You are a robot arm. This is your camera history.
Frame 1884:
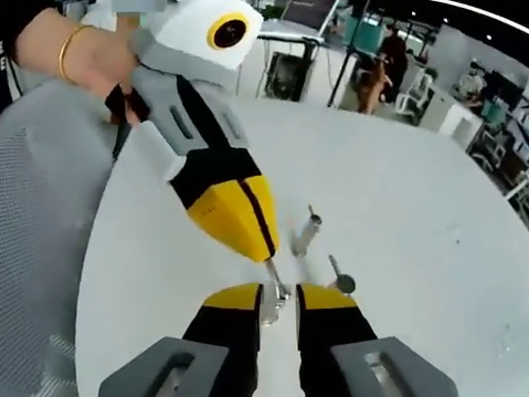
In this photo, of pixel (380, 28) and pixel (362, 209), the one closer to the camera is pixel (362, 209).
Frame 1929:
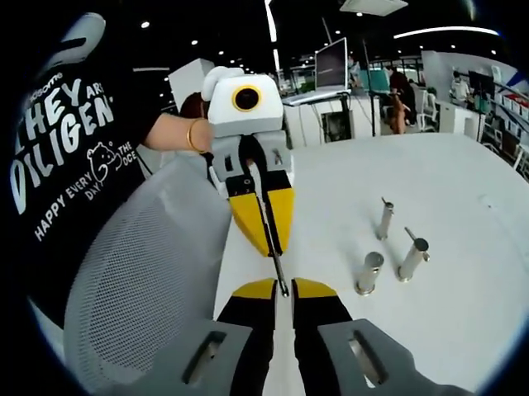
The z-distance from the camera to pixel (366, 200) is 30 centimeters.
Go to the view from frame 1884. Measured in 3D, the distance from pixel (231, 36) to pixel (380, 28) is 182 centimeters.
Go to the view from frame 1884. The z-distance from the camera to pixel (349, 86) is 223 centimeters.
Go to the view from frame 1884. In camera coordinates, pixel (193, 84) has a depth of 15 centimeters.
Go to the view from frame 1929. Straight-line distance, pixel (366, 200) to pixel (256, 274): 24 centimeters.
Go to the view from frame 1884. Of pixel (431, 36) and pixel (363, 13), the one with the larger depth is pixel (431, 36).
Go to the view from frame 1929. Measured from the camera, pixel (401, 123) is 153 centimeters away.
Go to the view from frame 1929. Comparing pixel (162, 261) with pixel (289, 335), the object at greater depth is pixel (162, 261).
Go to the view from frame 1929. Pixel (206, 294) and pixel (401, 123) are 234 centimeters apart.
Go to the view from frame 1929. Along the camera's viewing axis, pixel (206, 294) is 24 centimeters out.
